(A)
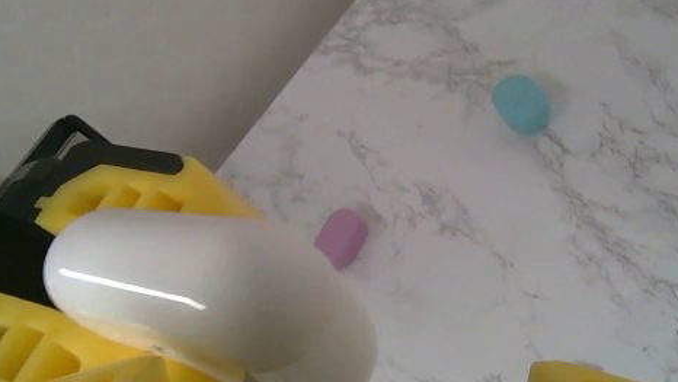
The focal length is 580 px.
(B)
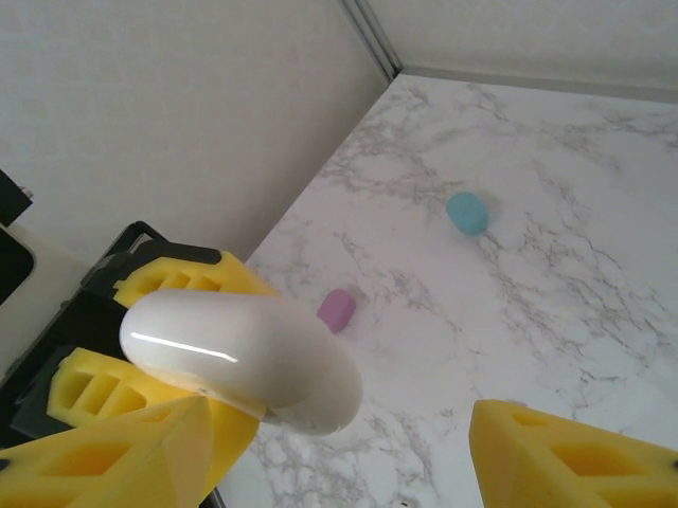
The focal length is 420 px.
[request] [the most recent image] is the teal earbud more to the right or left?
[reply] Right
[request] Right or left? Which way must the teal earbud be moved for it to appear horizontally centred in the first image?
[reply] Left
